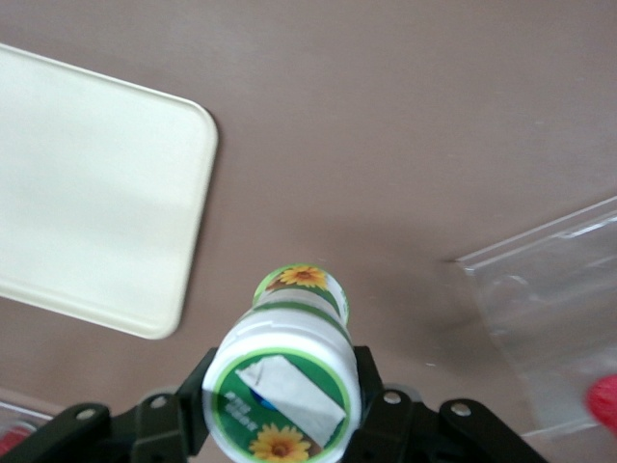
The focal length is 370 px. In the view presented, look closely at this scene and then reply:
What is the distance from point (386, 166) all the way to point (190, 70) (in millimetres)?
215

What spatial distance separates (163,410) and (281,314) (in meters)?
0.046

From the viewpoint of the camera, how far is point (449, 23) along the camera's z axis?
1.114 ft

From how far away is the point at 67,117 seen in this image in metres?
0.377

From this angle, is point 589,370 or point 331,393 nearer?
point 331,393

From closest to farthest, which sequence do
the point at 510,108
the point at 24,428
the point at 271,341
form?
1. the point at 271,341
2. the point at 510,108
3. the point at 24,428

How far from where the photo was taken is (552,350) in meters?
0.410

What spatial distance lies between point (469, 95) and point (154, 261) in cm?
36.8

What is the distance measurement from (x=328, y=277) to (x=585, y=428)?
443 mm

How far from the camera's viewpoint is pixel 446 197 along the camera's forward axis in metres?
0.378

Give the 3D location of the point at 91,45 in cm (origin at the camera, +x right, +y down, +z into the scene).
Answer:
(-21.8, -18.3, 36.1)

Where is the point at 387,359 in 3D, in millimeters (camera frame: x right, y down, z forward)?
(85, 146, 425)

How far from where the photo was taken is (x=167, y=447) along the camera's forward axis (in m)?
0.080

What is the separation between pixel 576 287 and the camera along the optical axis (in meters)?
0.392

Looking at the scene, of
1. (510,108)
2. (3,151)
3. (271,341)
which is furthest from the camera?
(3,151)

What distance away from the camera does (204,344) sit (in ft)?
1.422

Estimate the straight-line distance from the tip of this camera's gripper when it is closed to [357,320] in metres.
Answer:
0.271

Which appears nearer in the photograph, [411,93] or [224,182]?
[411,93]

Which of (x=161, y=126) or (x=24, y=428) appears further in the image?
(x=24, y=428)

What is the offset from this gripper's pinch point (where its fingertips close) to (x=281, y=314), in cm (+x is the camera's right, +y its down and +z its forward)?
(-0.1, -2.4, -2.5)

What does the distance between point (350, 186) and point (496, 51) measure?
18.4 cm

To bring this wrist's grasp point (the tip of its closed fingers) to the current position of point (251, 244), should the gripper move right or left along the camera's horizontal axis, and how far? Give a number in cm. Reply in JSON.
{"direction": "left", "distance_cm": 5.7}

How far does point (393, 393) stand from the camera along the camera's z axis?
10.6 centimetres

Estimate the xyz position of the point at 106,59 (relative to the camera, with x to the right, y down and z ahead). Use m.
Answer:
(-0.204, -0.171, 0.363)

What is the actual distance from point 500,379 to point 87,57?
1.836 feet

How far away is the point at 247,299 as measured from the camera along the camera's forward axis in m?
0.416

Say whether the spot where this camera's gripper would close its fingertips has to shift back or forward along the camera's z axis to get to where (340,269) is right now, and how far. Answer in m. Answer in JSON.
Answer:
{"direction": "forward", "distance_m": 0.247}
